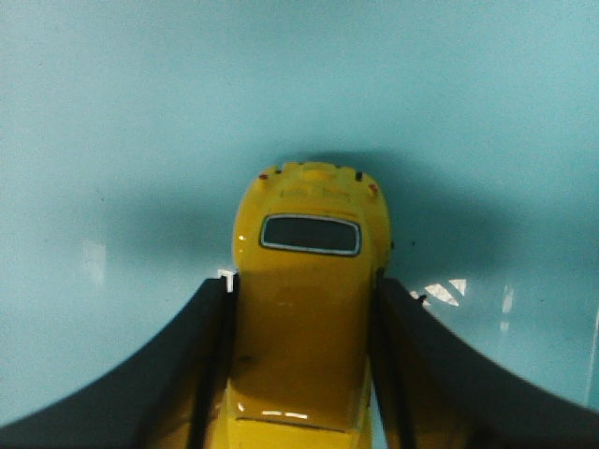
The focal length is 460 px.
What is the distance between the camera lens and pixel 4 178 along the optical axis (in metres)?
0.18

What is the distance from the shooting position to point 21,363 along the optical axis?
0.18m

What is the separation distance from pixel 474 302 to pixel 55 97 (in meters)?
0.17

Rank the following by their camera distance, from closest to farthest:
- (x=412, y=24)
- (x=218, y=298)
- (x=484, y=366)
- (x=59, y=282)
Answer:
(x=484, y=366) → (x=218, y=298) → (x=412, y=24) → (x=59, y=282)

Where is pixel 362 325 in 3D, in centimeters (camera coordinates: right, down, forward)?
(1.5, 3.0, 11.4)

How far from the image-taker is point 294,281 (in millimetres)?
114

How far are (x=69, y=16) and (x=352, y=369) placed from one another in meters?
0.16

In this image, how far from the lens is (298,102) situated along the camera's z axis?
16.3 cm

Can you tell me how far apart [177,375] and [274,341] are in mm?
40

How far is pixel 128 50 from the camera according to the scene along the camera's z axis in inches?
6.60

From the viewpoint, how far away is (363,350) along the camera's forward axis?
4.50 inches

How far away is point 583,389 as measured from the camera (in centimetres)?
16.2

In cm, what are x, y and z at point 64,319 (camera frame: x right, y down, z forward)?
(-9.1, 4.5, 17.9)

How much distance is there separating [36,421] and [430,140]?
0.448 feet

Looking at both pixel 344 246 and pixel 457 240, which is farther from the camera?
pixel 457 240

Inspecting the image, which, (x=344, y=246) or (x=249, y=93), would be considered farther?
(x=249, y=93)

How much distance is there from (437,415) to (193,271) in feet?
0.39

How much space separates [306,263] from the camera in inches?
4.50

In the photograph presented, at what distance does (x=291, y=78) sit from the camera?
162mm

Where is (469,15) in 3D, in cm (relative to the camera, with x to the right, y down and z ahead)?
(5.6, -6.3, 15.4)

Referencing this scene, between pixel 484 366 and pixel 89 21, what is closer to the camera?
pixel 484 366

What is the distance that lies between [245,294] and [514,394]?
65 mm

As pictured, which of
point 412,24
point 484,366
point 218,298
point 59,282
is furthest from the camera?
point 59,282
